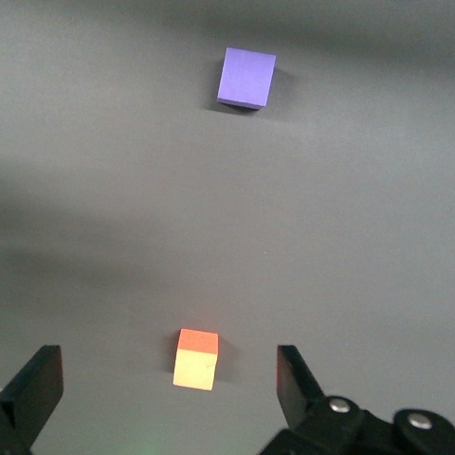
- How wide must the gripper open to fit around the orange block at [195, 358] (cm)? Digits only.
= 6.1
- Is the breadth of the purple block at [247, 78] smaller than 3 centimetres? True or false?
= false
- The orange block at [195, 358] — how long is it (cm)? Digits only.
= 8.6
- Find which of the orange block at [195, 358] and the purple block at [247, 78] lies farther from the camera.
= orange block
